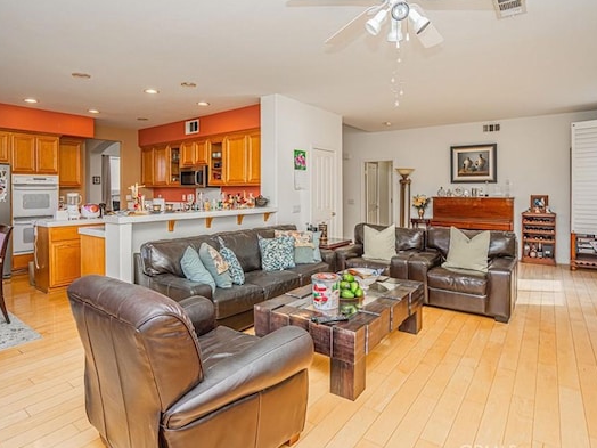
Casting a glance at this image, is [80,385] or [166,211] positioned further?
[166,211]

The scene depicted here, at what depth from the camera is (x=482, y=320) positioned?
3.87m

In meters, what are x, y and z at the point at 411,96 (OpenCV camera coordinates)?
(1.58, -1.77, 5.29)

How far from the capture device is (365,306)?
280 centimetres

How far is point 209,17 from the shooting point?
9.45 ft

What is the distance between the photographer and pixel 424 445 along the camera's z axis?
2011 mm

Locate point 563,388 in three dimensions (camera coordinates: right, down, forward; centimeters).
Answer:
(176, 109, 255)

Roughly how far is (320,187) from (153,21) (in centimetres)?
380

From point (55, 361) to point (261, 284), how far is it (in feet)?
5.67

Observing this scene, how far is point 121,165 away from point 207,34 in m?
5.60

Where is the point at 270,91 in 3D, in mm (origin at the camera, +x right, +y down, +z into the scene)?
(-368, -1754, 5057)

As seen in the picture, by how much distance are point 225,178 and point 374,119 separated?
292 cm

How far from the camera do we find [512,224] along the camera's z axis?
6.89m

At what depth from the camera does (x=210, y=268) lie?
136 inches

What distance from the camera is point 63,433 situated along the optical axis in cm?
212

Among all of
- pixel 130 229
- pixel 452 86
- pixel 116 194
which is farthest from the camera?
pixel 116 194

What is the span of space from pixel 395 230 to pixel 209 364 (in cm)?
358

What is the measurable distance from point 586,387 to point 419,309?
125 cm

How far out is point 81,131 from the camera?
651 centimetres

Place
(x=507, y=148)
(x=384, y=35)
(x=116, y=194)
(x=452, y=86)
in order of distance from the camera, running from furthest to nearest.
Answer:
(x=116, y=194) → (x=507, y=148) → (x=452, y=86) → (x=384, y=35)

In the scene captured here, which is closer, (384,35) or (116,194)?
(384,35)

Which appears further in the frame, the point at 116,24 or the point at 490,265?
the point at 490,265

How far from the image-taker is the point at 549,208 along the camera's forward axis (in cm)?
681
